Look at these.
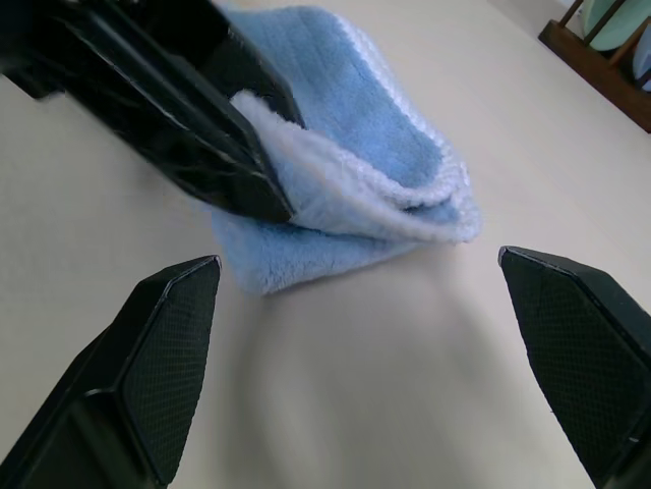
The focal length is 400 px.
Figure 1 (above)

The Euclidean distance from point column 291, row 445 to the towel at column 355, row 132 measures 12.7 cm.
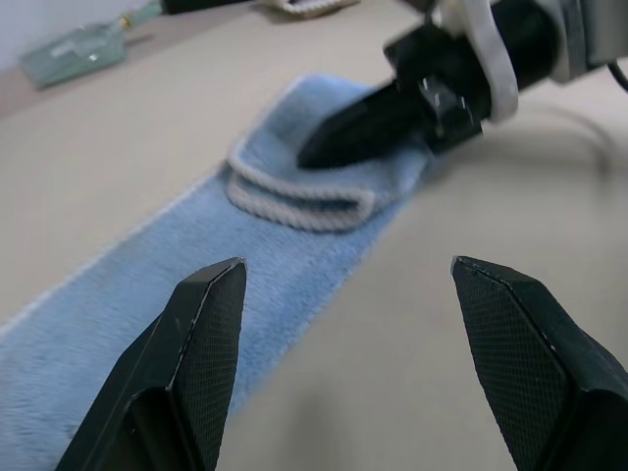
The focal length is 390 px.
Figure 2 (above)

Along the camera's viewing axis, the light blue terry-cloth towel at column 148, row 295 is 18.1 cm out.
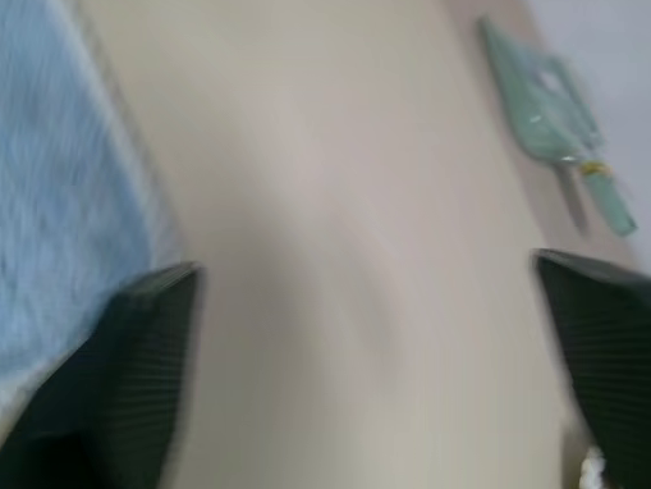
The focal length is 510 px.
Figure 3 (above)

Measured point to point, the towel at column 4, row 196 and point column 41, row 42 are 5.7 cm apart.
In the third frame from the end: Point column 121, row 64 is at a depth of 9.1 cm.
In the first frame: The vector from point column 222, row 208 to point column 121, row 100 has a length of 3.9 cm.
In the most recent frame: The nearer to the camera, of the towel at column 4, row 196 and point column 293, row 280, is the towel at column 4, row 196.
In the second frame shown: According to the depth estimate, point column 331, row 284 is 17.7 cm from the camera.
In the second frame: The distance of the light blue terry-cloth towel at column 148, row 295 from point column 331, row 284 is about 8.6 cm.
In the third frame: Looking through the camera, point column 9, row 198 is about 13.0 cm away.
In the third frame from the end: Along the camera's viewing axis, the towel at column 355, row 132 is 17.7 cm out.
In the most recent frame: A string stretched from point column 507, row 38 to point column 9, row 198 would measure 45.5 cm.
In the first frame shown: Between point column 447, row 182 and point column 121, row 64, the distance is 11.5 cm.
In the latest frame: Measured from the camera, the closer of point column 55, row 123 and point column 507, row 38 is point column 55, row 123.
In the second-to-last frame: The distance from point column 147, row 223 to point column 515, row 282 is 20.3 cm.
